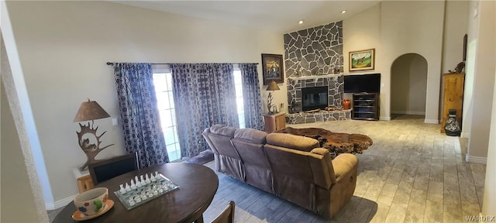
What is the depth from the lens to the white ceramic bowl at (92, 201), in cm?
150.7
